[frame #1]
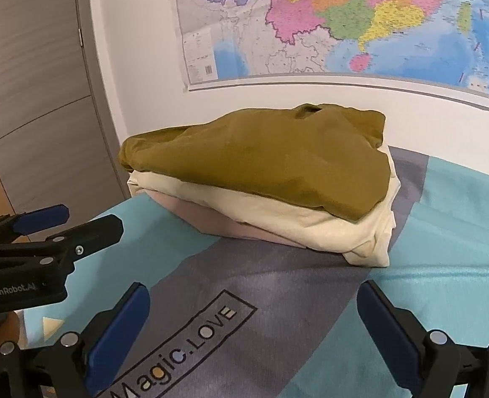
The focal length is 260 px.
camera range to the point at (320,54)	0.378 m.
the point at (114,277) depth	0.281 m.
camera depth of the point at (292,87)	0.471 m.
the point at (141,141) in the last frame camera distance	0.454 m.
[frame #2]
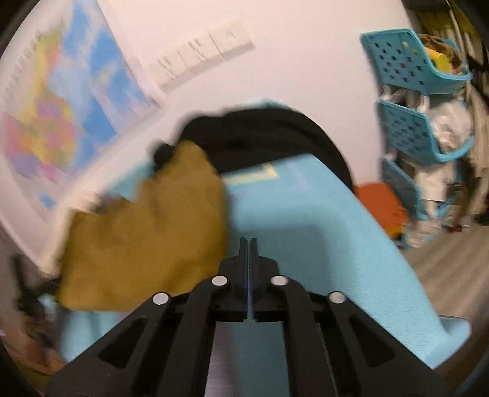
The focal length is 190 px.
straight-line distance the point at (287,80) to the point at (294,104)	0.079 m.
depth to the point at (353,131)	0.557 m.
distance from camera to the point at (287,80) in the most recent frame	0.429 m.
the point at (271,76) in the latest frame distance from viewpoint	0.420 m.
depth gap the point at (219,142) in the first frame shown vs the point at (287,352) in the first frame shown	0.112 m.
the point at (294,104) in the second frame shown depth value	0.479 m.
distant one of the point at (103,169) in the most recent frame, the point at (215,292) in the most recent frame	The point at (103,169) in the most recent frame.
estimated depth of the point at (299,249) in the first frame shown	0.257 m.
